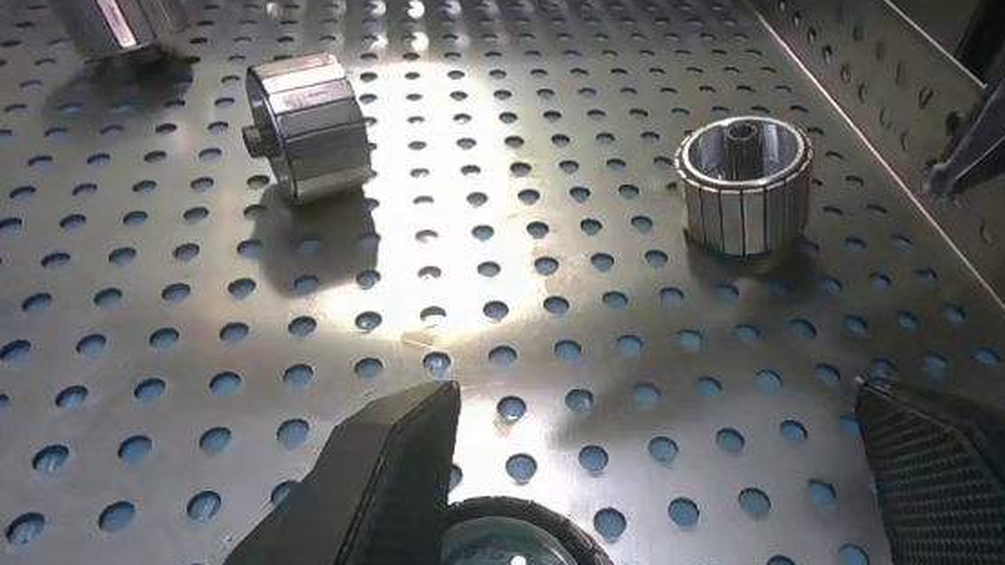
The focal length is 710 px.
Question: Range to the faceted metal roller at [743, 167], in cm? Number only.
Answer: 19.3

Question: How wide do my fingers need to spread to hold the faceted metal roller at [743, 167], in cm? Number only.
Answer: 3.3

